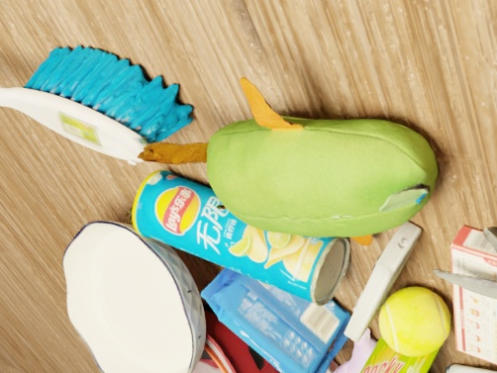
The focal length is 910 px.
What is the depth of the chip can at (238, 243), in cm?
88.2
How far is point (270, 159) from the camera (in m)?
0.688
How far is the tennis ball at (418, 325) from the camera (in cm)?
83.9
